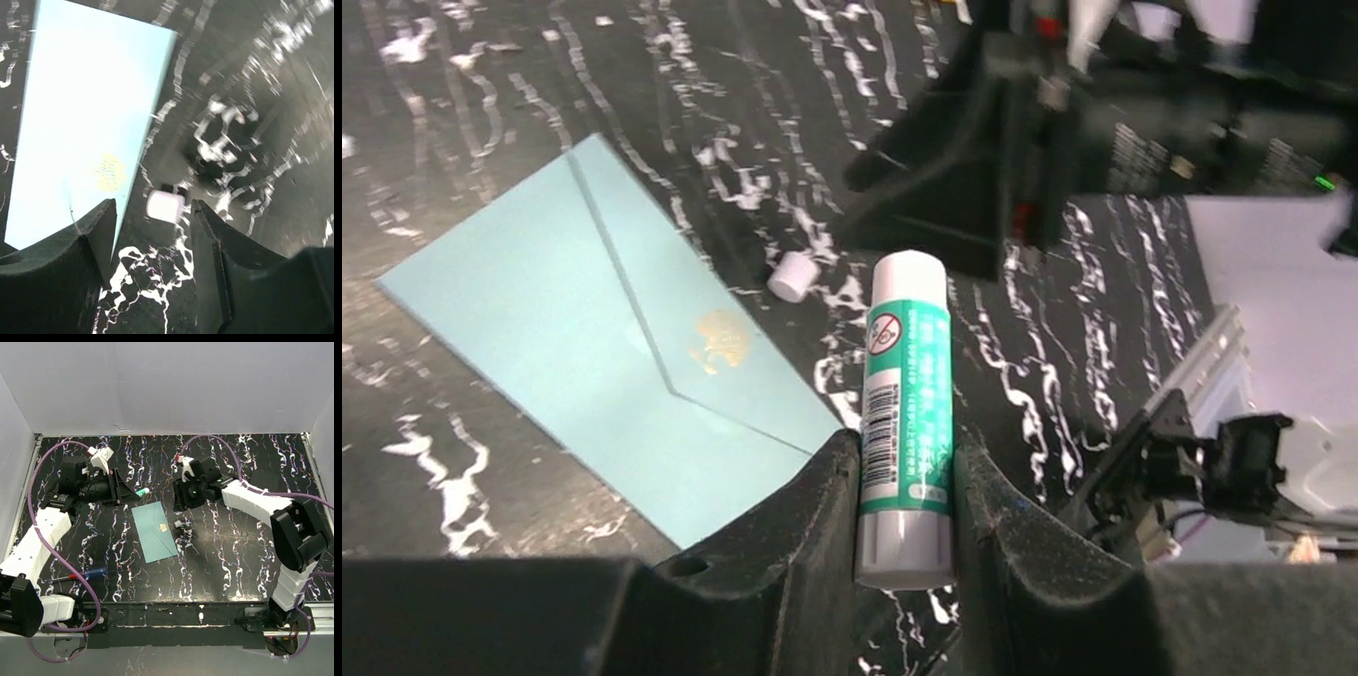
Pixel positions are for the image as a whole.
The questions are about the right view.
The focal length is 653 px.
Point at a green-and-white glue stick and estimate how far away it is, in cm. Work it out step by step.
Location: (905, 399)
Opposite edges: (905, 250), (905, 589)
Span in pixels = 589 − 250 = 339 px
Real span ≈ 7.5 cm
Distance = focal length × real span ÷ span in pixels = 653 × 7.5 ÷ 339 = 14.4 cm
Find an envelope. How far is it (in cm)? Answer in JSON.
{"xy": [573, 321], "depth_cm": 28.8}
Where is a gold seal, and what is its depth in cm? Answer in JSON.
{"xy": [718, 342], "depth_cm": 33.5}
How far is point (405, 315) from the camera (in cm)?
24.8
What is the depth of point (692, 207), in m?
0.331
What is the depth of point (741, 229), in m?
0.348
